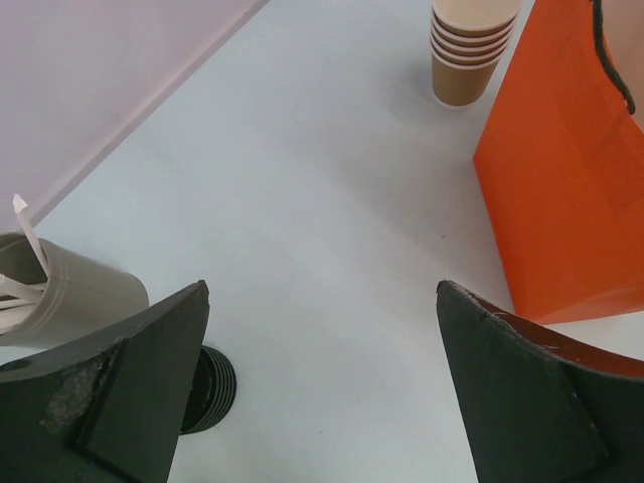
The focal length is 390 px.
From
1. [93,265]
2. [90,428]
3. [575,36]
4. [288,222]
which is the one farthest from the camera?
[288,222]

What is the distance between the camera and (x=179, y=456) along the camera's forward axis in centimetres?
42.8

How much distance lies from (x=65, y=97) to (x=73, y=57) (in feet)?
0.17

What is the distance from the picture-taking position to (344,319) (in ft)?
1.48

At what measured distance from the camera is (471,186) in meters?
0.48

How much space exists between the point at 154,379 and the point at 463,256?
405 millimetres

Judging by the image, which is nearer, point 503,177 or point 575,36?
point 575,36

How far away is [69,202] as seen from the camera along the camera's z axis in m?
0.57

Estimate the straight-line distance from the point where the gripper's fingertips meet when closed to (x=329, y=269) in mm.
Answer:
323

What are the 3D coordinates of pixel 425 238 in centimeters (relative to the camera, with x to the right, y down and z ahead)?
(11.8, -0.7, 46.5)

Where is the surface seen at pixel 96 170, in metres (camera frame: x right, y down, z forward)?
(-0.340, -0.110, 0.577)

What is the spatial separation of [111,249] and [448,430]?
47.2cm

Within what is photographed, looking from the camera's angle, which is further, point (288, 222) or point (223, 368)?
point (288, 222)

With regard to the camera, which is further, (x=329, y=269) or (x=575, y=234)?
(x=329, y=269)

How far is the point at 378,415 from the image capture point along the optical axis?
411 mm

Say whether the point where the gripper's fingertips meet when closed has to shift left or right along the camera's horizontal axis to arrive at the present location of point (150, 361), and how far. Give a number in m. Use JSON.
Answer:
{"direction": "left", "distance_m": 0.043}

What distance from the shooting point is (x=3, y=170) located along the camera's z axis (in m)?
0.52

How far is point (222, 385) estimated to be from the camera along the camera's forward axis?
1.281 ft

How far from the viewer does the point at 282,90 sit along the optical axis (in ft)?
1.88

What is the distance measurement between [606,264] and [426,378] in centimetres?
22.4

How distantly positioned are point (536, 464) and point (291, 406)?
38.0cm

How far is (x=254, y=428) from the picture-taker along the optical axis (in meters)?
0.43

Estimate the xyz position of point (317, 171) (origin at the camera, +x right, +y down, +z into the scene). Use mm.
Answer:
(-11, -96, 518)

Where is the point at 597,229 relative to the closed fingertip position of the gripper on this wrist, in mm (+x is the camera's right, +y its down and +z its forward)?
(177, -27, 101)

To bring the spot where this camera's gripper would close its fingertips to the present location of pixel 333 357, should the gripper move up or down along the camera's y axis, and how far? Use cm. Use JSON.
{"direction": "down", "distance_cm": 10.8}

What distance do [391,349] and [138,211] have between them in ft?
1.26

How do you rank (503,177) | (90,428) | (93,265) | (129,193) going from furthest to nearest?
(129,193) > (93,265) > (503,177) > (90,428)
